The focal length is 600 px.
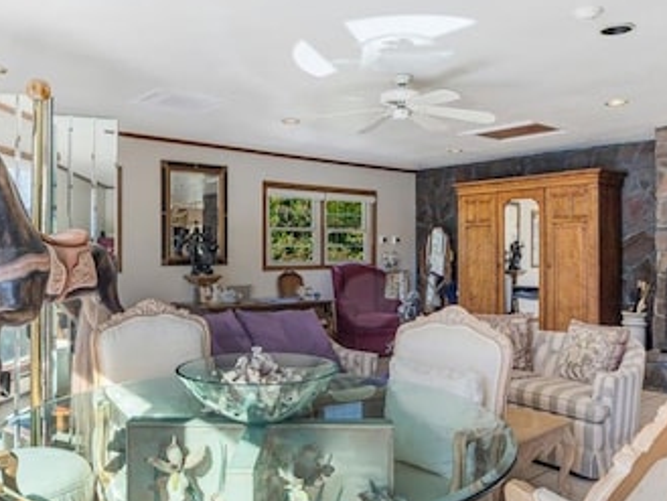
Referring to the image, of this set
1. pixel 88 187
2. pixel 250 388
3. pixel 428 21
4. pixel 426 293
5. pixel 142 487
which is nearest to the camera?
pixel 142 487

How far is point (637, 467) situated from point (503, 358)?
167cm

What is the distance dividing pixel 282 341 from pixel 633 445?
2.94 metres

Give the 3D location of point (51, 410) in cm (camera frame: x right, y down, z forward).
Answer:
(-121, 68, 252)

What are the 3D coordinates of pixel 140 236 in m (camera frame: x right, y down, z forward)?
(-1.92, -0.14, 5.88)

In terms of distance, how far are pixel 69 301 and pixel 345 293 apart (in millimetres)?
4313

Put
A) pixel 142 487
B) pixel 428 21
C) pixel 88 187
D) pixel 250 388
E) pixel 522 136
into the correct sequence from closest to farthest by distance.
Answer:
pixel 142 487 < pixel 250 388 < pixel 428 21 < pixel 88 187 < pixel 522 136

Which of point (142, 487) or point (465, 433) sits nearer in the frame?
point (142, 487)

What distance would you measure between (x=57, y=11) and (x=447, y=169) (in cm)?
620

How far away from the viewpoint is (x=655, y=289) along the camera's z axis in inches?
235

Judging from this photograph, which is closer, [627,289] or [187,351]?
[187,351]

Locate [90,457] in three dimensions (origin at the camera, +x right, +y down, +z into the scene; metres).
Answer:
(-0.82, 0.69, 1.99)

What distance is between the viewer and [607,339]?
390 cm

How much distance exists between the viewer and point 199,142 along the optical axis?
620cm

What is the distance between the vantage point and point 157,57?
3.47 metres

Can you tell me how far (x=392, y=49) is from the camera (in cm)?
334

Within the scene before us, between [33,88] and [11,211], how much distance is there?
74 cm

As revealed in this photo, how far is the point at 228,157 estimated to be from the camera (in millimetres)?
6555

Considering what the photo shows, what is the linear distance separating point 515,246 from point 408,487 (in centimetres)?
566

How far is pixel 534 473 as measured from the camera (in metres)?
3.59

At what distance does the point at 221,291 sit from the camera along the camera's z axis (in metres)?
6.14

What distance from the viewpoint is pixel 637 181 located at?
649 centimetres

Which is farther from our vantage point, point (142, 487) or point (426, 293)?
point (426, 293)
